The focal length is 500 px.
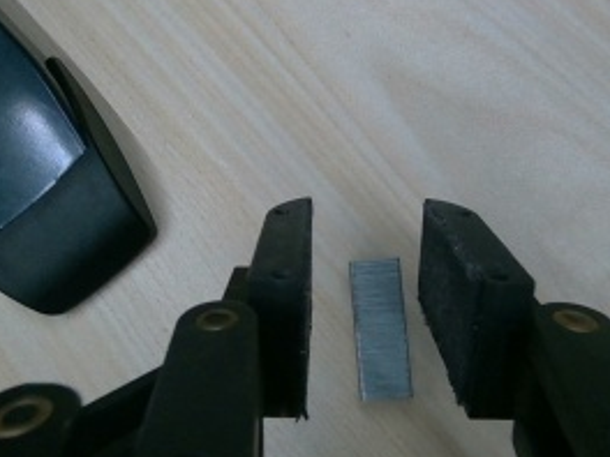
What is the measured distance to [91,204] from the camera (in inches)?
5.21

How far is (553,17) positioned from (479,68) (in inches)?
0.98

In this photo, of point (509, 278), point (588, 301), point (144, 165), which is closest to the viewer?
point (509, 278)

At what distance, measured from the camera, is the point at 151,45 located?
0.150 metres

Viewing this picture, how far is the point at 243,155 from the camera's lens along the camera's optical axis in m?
0.142

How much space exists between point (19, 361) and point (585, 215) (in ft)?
0.527

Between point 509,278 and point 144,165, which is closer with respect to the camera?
point 509,278

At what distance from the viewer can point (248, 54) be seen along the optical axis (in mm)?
145

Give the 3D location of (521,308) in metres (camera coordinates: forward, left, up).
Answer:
(0.070, -0.031, -0.011)

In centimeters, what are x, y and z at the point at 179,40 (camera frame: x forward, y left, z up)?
(14.9, 3.7, 5.6)

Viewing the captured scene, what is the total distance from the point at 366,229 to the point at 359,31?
0.057m

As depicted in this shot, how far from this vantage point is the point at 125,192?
5.25 inches

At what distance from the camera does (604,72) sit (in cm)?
13.0

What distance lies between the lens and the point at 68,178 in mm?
132

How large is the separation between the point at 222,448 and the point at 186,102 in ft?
0.381

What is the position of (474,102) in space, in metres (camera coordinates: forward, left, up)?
(0.134, -0.046, 0.034)

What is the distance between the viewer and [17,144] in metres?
0.136

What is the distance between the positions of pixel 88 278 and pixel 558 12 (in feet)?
0.483

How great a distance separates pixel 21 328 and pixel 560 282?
14.9 cm

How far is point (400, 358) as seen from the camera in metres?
0.121

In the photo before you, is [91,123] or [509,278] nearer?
[509,278]

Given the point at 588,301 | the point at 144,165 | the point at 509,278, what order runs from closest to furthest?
the point at 509,278 → the point at 588,301 → the point at 144,165
